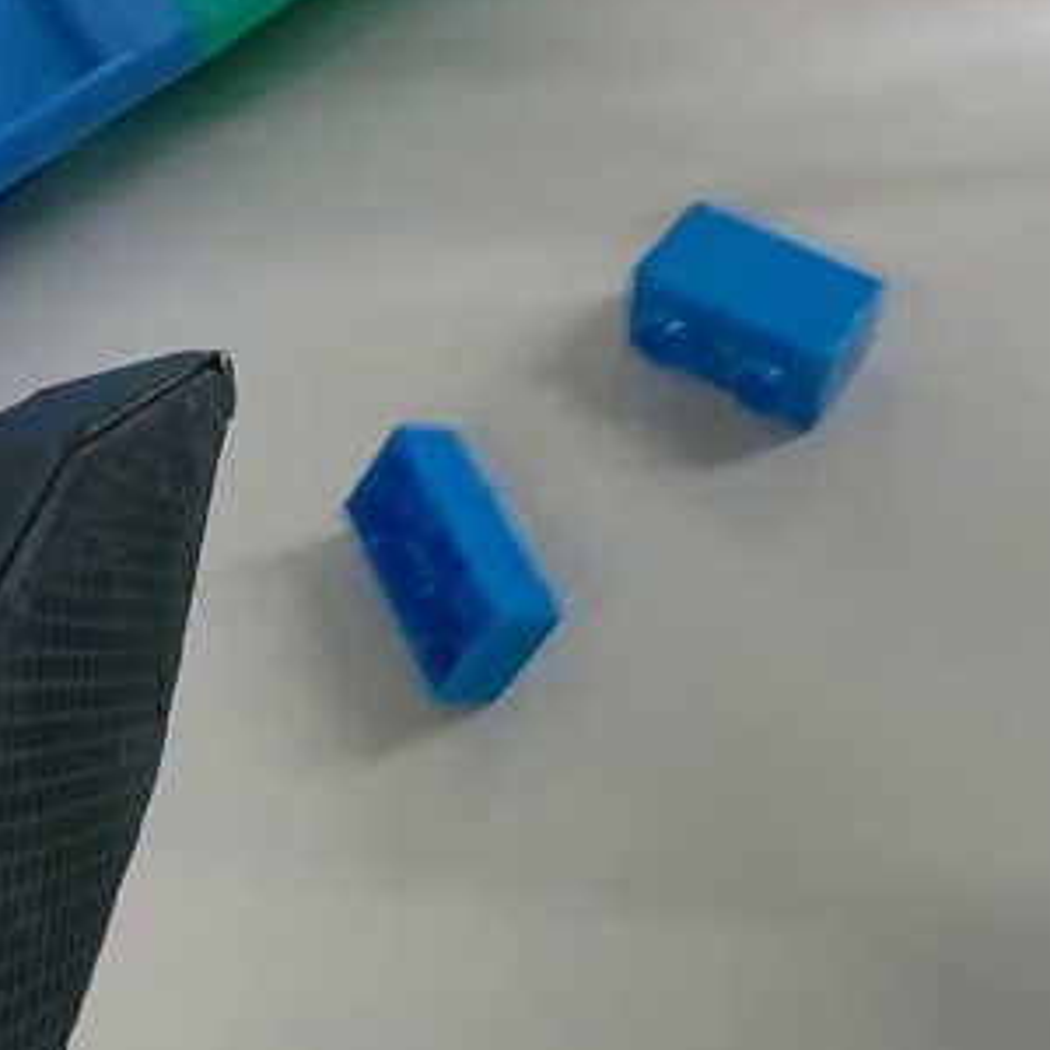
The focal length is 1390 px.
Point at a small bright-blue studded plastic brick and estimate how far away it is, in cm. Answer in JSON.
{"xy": [747, 309], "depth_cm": 19.4}
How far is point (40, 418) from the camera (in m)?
0.08
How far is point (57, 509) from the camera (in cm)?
7.1
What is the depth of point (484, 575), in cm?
16.1
